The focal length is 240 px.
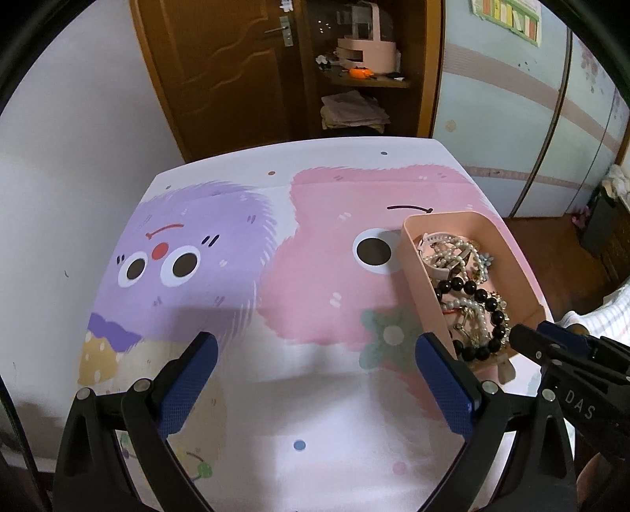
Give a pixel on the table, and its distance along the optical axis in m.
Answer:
(315, 413), 0.187 m

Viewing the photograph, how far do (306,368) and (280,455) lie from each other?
89mm

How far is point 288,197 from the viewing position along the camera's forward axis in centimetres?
35.3

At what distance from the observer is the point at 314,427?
17.9 centimetres

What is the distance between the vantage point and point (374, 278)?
0.26m

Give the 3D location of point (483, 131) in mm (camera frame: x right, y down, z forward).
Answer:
(711, -566, 706)

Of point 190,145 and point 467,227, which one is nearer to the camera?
point 467,227

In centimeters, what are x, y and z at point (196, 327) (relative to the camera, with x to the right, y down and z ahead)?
(-13.1, 6.7, 24.4)

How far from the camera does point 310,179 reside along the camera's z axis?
37.6 centimetres

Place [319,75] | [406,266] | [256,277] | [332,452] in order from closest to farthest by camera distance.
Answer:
[332,452]
[406,266]
[256,277]
[319,75]

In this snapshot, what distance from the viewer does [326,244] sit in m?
0.29

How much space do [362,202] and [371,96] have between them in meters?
1.11

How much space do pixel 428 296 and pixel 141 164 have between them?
4.420 feet

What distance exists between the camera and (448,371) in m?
0.08

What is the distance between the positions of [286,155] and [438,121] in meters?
0.67

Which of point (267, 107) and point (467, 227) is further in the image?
point (267, 107)

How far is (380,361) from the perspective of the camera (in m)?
0.21

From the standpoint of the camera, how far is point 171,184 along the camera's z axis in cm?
42.6
